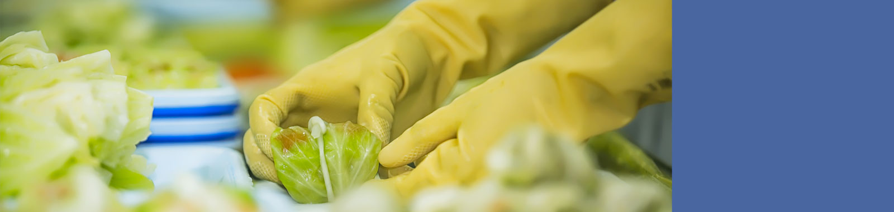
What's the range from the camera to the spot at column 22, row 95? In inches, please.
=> 27.8
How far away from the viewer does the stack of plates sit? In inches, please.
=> 32.7
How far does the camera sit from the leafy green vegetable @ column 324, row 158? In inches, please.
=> 31.3
